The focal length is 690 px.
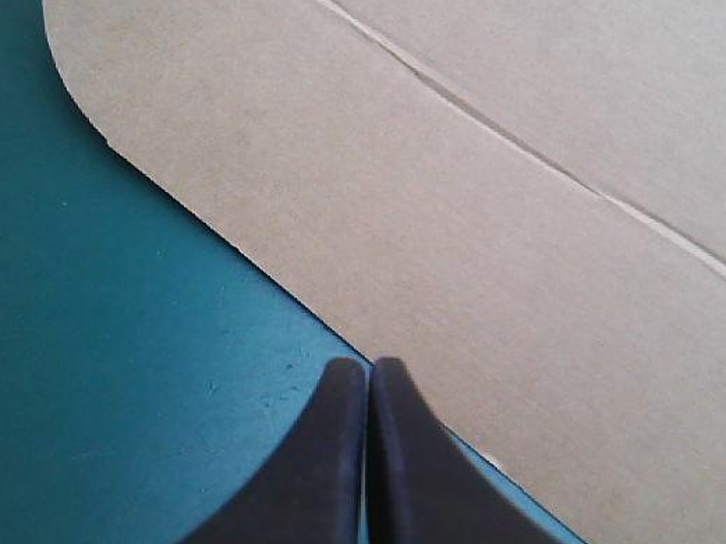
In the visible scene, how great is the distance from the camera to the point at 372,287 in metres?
0.261

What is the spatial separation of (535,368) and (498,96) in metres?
0.119

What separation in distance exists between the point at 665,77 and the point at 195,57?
20.6cm

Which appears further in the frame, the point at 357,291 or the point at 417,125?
the point at 417,125

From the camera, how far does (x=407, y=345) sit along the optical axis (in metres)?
0.252

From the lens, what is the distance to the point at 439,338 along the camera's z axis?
254mm

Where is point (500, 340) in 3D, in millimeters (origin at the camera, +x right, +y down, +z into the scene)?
(50, 25, 254)

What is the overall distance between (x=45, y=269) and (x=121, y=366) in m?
0.050

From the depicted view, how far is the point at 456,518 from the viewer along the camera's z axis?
75mm

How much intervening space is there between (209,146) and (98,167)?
45 millimetres

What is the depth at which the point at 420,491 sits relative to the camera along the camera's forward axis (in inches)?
3.16

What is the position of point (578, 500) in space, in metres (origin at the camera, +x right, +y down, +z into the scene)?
(0.071, 0.075, 0.235)

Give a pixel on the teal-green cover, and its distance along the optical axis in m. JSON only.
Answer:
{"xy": [67, 344], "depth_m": 0.251}

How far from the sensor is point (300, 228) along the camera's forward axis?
0.883 feet

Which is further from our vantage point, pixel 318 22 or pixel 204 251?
pixel 318 22

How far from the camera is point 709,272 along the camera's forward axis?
26.6 cm

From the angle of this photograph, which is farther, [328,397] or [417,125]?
[417,125]

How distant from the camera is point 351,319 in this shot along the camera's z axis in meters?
0.256
